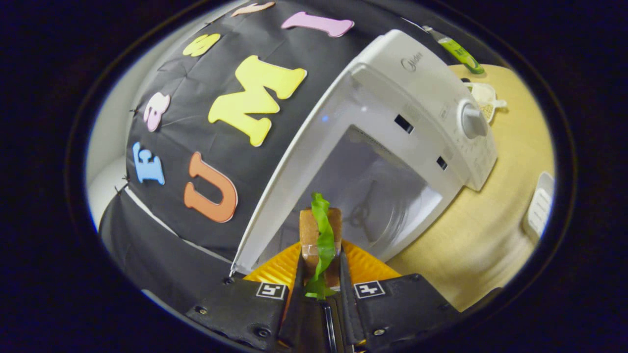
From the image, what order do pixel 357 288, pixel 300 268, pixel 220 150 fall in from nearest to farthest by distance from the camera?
pixel 357 288
pixel 300 268
pixel 220 150

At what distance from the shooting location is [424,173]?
0.490 ft

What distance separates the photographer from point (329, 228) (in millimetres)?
108

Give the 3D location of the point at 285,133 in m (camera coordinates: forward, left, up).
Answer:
(0.509, 0.104, 0.185)

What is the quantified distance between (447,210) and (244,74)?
74.7 cm

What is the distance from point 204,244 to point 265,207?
880mm

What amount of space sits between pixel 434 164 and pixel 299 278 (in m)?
0.184

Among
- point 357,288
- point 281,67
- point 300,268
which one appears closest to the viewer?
point 357,288

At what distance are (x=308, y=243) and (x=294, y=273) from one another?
0.098 feet

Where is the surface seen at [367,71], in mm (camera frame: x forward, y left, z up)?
(87, -39, 94)

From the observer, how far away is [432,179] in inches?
6.11

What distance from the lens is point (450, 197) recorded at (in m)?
0.177

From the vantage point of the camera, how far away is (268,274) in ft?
0.262

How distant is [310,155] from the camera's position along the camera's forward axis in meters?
0.121

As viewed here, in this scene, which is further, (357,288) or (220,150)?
(220,150)

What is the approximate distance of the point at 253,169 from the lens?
0.529m

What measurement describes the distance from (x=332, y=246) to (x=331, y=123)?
0.103 metres

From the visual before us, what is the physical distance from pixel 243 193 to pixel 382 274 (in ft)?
1.906

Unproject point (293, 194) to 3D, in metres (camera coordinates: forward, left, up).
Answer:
(0.132, 0.019, -0.014)

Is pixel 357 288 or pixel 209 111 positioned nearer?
pixel 357 288

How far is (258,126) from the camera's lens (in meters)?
0.497

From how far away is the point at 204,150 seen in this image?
0.493 m

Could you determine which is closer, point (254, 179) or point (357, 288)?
point (357, 288)
